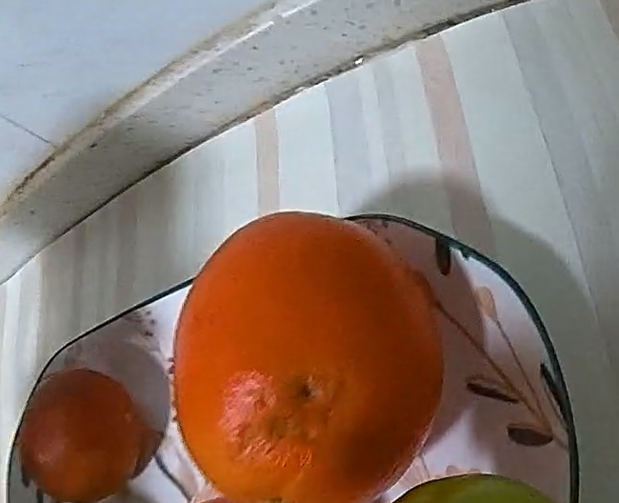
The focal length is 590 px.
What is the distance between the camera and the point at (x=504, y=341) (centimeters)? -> 16.0
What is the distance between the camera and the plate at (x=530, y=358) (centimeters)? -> 14.9
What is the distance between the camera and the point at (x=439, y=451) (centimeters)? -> 17.0
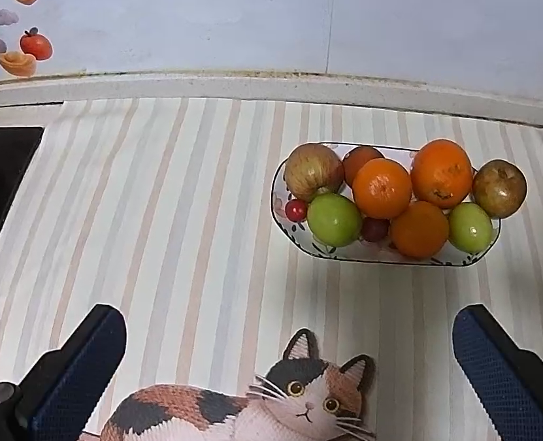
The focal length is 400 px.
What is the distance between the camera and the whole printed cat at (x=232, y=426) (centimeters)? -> 35.6
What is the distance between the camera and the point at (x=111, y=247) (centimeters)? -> 45.6
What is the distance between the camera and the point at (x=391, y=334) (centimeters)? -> 39.5
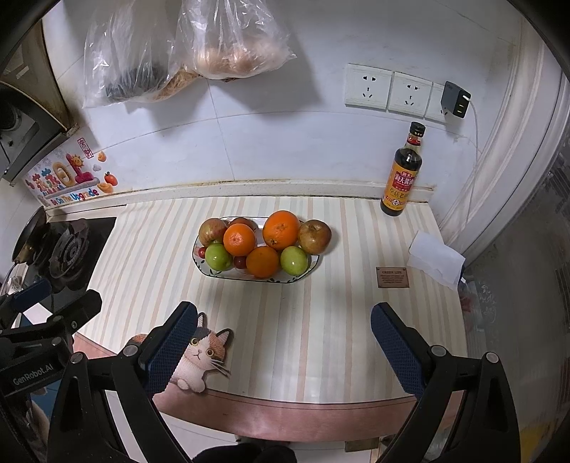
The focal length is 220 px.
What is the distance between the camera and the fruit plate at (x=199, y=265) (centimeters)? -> 44.2
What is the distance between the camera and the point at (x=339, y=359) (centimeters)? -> 34.4
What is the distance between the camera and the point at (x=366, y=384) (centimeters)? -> 31.1
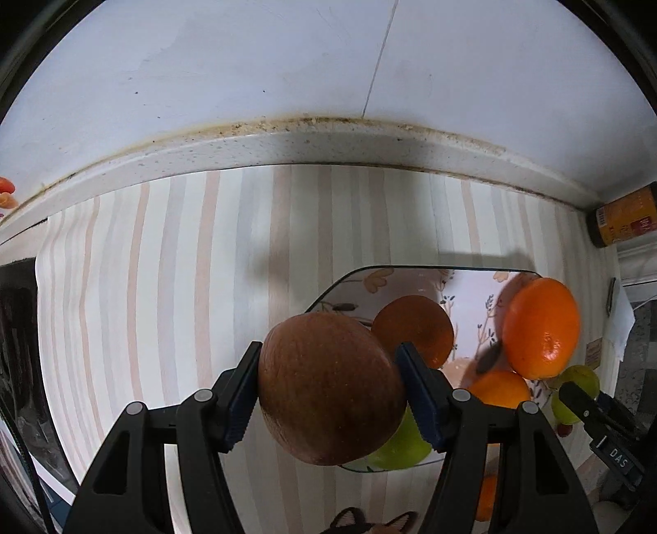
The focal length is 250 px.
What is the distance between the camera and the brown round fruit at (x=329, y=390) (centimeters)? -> 7.8
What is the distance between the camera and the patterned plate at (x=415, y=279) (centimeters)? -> 17.4
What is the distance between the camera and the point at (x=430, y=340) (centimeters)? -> 13.6
